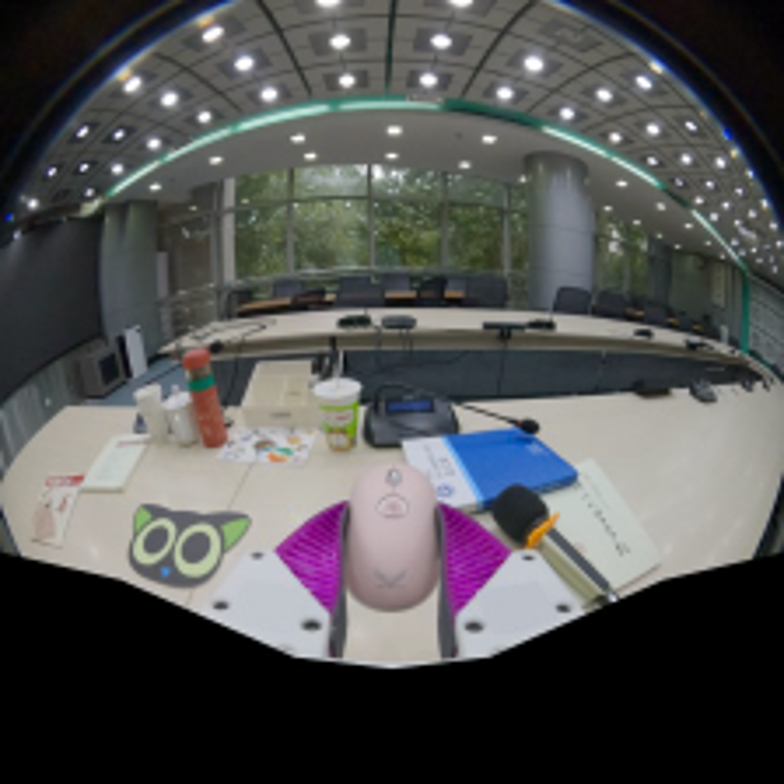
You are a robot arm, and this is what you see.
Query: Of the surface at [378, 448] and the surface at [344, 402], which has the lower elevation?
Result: the surface at [378, 448]
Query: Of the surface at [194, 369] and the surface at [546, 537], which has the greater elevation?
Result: the surface at [194, 369]
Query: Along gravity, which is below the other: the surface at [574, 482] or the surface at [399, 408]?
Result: the surface at [574, 482]
